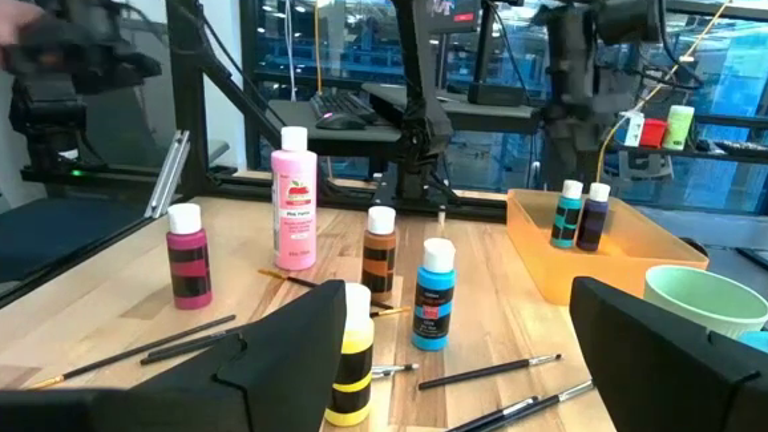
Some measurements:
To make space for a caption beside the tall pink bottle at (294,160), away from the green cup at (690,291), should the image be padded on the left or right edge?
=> Left.
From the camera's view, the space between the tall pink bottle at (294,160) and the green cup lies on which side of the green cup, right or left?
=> Left.
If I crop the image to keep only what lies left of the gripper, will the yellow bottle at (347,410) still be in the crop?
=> Yes.
